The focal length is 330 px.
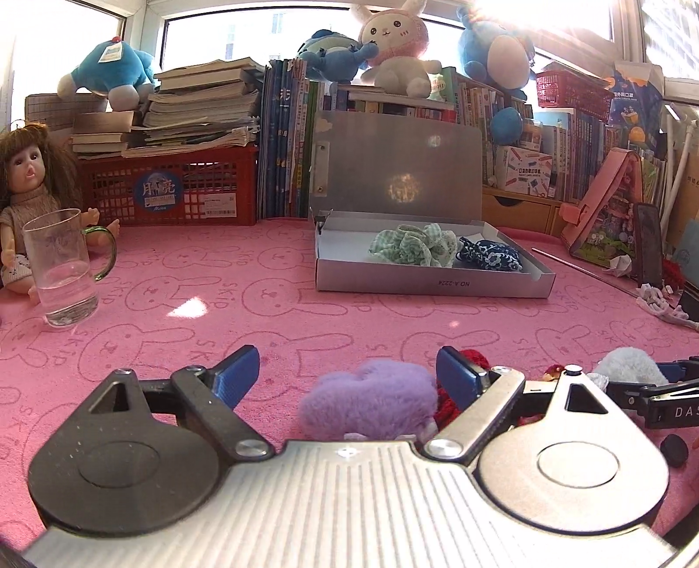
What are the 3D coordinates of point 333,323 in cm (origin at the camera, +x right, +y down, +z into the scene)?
(-1.4, 4.3, 28.9)

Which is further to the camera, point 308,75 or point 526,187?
point 526,187

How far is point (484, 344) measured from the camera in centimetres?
27.1

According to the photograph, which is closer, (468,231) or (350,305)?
(350,305)

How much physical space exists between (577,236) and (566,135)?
0.244 meters

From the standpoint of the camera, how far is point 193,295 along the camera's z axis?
310 millimetres

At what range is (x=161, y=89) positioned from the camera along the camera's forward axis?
1.413 feet

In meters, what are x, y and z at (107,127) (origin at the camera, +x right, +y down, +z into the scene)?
(-0.437, -0.266, 0.425)

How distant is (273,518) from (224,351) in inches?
8.54

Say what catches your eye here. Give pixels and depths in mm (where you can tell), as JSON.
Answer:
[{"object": "doll", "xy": [31, 192]}, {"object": "pink rabbit-print cloth", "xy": [219, 315], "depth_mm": 282}, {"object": "purple fluffy scrunchie", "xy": [371, 400]}, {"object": "open grey box", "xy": [433, 284], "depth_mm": 345}, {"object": "green checked scrunchie", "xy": [413, 245], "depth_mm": 370}, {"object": "glass mug", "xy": [61, 267]}]

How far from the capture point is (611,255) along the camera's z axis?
1.620 feet

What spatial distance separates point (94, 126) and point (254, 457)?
2.178ft

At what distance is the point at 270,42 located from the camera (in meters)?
0.623

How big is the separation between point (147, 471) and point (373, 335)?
0.240 m

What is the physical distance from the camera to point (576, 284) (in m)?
0.419

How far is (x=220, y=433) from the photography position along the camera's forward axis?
6.2 centimetres

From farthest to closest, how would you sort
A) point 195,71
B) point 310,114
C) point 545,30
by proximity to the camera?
1. point 545,30
2. point 310,114
3. point 195,71

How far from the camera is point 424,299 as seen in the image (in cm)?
34.1
